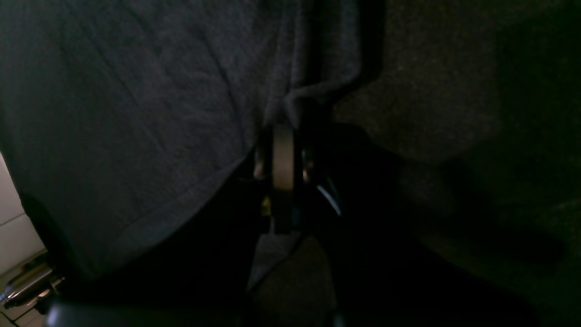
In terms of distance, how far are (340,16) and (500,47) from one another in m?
0.048

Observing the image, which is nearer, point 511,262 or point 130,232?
point 511,262

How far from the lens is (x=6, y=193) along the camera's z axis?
0.534 m

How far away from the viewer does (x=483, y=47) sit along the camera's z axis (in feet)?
0.231

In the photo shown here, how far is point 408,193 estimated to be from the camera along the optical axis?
0.315 ft

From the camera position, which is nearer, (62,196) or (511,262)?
(511,262)

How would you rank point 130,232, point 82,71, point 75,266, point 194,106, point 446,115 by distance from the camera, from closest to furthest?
point 446,115 → point 194,106 → point 82,71 → point 130,232 → point 75,266

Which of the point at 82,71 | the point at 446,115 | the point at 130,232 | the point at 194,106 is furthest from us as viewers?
the point at 130,232

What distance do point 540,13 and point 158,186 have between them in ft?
0.745

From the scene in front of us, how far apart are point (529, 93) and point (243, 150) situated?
4.50 inches

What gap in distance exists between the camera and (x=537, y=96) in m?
0.068

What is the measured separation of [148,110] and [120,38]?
0.045 metres

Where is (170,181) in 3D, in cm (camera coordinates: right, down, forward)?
(-9.1, 1.3, 18.7)

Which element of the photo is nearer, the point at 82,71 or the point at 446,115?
the point at 446,115

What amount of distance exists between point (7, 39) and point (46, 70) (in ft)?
0.251

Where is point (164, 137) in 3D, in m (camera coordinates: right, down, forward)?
(-0.085, -0.018, 0.168)

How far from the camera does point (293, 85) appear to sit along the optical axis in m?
0.098

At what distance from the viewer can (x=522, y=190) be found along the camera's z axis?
0.259ft

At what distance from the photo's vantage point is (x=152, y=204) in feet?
0.720

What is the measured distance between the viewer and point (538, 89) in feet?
0.223

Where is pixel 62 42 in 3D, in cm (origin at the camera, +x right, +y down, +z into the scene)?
(-17.6, -9.4, 18.9)

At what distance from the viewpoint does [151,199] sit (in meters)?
0.216

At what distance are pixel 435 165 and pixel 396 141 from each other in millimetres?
16
